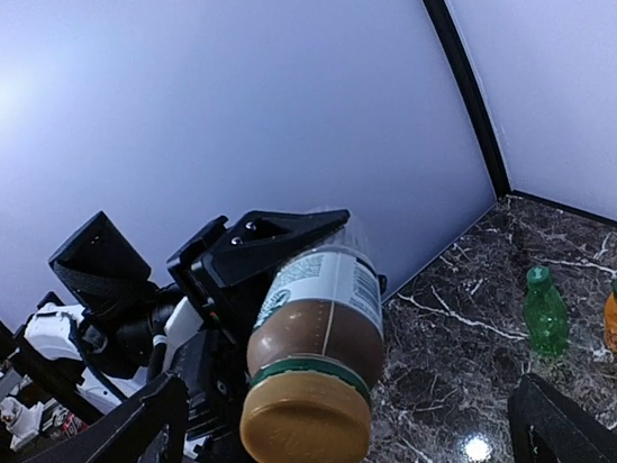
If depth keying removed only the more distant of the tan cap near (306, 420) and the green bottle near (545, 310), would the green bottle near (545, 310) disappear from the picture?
yes
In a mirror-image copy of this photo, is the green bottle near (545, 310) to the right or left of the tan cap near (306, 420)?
left
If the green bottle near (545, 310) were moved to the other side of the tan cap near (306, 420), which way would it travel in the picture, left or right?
left
